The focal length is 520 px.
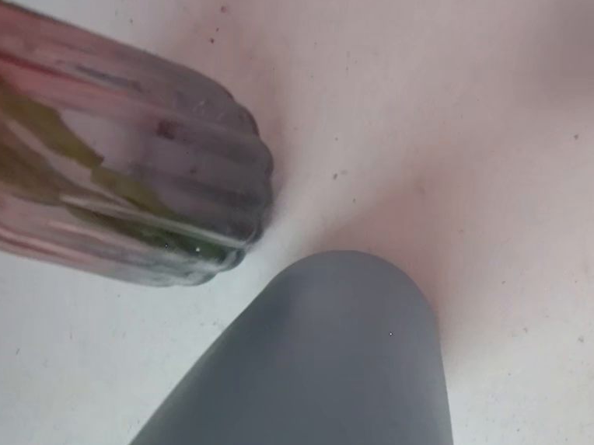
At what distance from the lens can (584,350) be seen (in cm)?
24.8

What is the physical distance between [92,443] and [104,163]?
0.193 meters

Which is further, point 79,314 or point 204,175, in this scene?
point 79,314

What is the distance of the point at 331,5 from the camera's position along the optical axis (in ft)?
1.018

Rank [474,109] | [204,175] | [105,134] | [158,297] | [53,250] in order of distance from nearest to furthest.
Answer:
[105,134] < [53,250] < [204,175] < [474,109] < [158,297]

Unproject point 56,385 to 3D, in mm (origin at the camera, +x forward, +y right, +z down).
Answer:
(346, -134, 92)

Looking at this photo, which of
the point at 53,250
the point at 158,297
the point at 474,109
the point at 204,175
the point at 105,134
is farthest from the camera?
the point at 158,297

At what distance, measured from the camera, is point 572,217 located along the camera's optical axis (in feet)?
0.840

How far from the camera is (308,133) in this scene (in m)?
0.308

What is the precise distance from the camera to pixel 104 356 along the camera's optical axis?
33.8 cm

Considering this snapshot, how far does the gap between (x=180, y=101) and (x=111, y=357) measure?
6.39 inches

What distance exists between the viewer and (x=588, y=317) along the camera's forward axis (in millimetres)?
249

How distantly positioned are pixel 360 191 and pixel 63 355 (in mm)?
196

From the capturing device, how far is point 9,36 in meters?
0.183

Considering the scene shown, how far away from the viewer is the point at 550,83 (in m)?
0.266

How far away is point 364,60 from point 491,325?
0.154 metres

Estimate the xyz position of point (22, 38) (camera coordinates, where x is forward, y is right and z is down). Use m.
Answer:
(0.188, -0.076, -0.049)

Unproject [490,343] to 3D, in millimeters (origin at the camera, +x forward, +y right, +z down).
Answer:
(265, 105, 61)

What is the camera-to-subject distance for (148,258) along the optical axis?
0.860 feet

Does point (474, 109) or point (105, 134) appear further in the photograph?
point (474, 109)

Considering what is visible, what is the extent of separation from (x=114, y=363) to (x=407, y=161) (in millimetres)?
201

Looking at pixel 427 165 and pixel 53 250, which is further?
pixel 427 165

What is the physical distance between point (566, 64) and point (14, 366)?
0.356 meters
